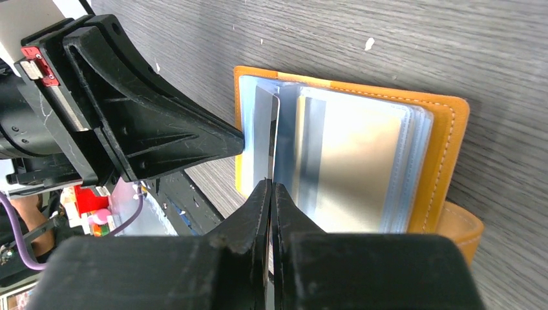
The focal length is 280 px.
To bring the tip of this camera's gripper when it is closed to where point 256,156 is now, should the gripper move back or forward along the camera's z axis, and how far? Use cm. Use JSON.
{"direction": "forward", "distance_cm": 5.5}

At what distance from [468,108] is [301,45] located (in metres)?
0.09

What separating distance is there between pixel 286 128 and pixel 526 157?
11.2 centimetres

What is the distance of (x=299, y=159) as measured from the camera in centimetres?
17.1

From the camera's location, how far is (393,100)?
124 millimetres

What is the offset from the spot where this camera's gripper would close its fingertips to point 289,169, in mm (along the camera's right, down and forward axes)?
(12, -8, 31)

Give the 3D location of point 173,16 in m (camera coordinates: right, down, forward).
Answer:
(-0.101, -0.139, 0.275)

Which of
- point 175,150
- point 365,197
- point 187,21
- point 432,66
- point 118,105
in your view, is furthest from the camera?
point 187,21

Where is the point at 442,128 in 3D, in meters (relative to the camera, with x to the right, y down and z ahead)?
(0.067, -0.011, 0.111)

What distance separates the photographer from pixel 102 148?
0.603 ft

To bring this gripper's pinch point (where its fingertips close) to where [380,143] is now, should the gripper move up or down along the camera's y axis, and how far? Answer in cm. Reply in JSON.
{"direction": "up", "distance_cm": 2.3}

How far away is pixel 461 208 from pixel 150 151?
0.617ft

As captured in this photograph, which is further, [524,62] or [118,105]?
[118,105]

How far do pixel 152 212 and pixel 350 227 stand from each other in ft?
1.31

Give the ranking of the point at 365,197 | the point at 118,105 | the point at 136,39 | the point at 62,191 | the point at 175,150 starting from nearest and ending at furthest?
the point at 365,197 < the point at 118,105 < the point at 175,150 < the point at 136,39 < the point at 62,191

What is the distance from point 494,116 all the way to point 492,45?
25mm

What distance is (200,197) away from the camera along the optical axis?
12.34 inches

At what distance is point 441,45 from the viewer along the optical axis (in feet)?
0.36

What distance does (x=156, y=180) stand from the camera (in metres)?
0.40

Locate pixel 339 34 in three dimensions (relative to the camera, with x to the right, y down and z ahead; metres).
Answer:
(0.033, -0.062, 0.142)

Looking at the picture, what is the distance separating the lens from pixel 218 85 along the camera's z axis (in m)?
0.24

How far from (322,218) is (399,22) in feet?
0.36

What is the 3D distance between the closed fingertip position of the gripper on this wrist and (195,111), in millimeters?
87

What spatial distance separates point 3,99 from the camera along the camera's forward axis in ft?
0.52

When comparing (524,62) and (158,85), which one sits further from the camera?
(158,85)

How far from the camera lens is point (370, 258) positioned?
0.03 meters
